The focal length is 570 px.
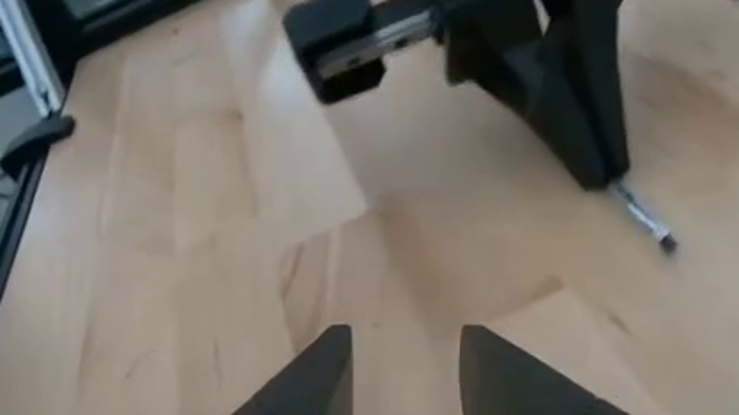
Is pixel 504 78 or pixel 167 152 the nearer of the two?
pixel 504 78

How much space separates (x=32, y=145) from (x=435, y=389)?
1.256 ft

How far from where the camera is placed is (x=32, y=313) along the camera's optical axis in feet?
0.901

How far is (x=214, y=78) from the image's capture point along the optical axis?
41.2 cm

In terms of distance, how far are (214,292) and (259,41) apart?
0.821 feet

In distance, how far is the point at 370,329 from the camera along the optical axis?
19.8 cm

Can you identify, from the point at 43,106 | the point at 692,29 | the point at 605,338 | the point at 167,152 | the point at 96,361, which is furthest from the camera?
the point at 43,106

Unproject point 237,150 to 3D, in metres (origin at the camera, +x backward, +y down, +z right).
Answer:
(-0.323, -0.031, -0.074)

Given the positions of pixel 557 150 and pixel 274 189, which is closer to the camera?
pixel 557 150

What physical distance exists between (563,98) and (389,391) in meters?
0.127

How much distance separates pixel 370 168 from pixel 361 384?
0.114 m

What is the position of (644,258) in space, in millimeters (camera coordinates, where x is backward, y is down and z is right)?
(-184, 17, 88)

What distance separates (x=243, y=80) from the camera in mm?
392

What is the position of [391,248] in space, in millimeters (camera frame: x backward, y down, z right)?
(-225, 16, 8)

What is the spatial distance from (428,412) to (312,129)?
7.26 inches

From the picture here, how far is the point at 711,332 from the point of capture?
0.158m

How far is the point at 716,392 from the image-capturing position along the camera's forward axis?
14.6 centimetres

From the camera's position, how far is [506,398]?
8.0 centimetres

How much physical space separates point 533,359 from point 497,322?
9.8 cm

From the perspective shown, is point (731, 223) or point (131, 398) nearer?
point (731, 223)

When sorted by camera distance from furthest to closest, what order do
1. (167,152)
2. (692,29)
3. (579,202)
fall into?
(167,152) → (692,29) → (579,202)

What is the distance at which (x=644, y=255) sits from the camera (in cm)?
18.4

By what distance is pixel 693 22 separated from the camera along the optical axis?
0.884 feet
